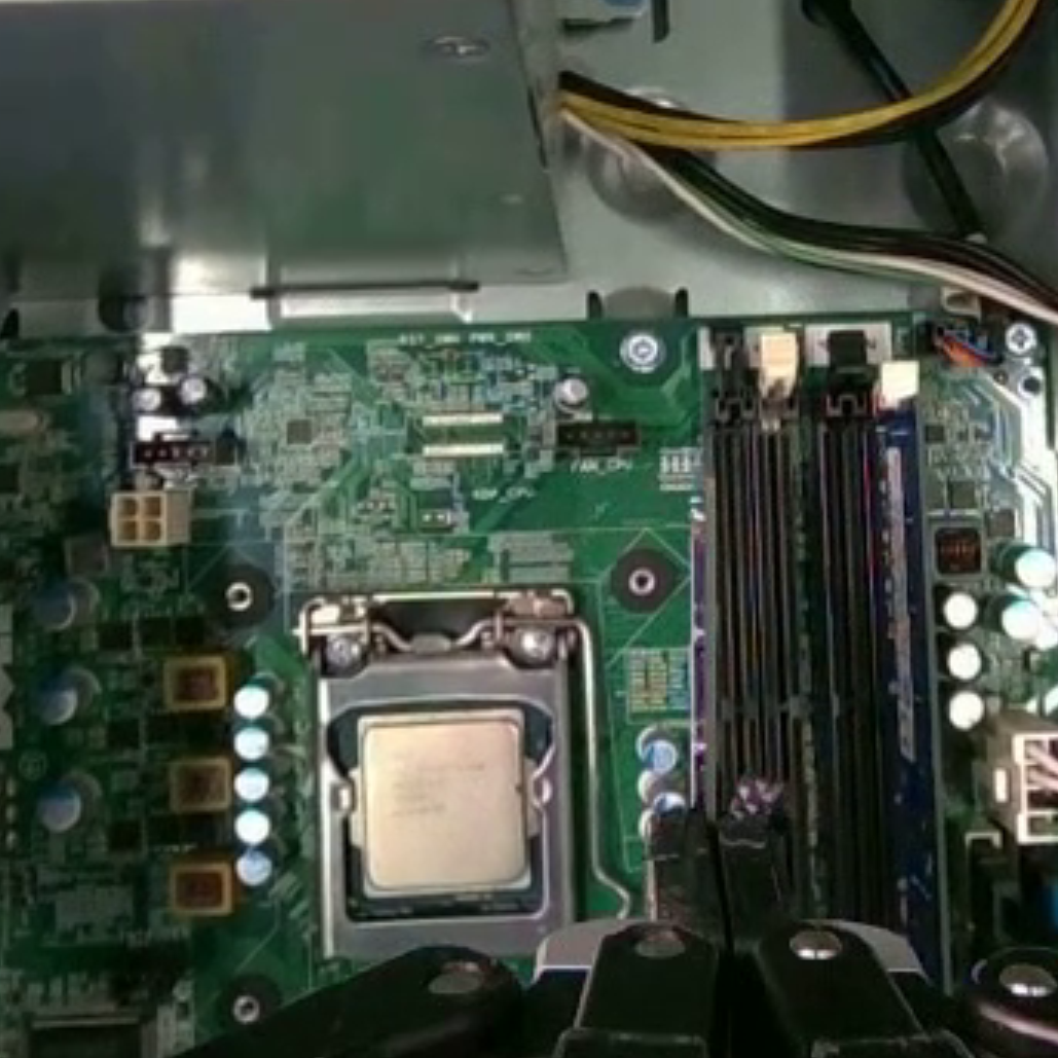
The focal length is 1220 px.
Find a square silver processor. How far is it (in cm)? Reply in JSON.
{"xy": [439, 781], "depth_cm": 22.0}
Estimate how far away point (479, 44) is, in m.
0.105
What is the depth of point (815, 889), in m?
0.224
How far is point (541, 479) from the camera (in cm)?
23.1
